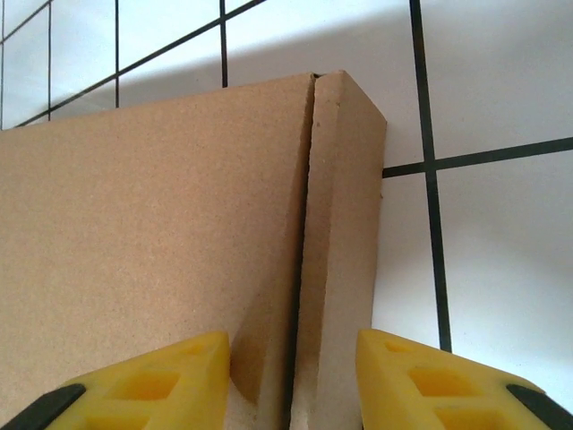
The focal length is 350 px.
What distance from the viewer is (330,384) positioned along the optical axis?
0.102 meters

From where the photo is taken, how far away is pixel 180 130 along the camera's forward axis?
0.133 m

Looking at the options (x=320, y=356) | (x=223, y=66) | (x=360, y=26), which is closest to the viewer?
(x=320, y=356)

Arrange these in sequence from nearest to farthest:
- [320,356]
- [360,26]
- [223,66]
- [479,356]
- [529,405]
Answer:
[529,405] < [320,356] < [479,356] < [360,26] < [223,66]

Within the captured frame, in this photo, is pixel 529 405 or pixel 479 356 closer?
pixel 529 405

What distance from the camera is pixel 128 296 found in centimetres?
12.2

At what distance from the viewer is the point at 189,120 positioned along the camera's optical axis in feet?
0.429

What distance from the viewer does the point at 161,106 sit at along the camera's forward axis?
140 mm

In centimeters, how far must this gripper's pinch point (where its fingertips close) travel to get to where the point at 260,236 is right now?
3.2

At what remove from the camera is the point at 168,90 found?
0.709 ft

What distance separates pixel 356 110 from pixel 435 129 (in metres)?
0.039

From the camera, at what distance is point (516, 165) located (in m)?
0.117

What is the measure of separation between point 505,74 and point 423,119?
29 mm

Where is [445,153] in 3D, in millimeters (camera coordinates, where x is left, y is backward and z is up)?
(-59, -130, 24)

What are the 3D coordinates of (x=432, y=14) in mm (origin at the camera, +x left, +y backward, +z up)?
(-56, -134, 78)

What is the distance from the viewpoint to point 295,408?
0.319 ft

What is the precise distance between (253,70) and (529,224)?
140 millimetres

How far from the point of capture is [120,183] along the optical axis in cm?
14.0

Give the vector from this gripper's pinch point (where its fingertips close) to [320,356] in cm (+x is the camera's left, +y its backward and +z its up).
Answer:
(-0.8, -0.4, -0.3)

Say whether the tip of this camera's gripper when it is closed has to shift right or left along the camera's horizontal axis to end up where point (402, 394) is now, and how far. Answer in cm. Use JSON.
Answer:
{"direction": "right", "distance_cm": 1.8}

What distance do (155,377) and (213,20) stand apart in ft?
0.632

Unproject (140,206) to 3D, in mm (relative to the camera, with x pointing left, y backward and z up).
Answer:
(55, -133, 5)

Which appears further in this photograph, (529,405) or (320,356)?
(320,356)

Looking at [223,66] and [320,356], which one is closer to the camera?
[320,356]

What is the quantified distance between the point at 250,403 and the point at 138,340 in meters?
0.048

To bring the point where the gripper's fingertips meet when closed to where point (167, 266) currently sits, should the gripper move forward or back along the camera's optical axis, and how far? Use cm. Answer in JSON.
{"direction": "forward", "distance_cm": 2.3}

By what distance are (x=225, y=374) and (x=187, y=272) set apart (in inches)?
1.42
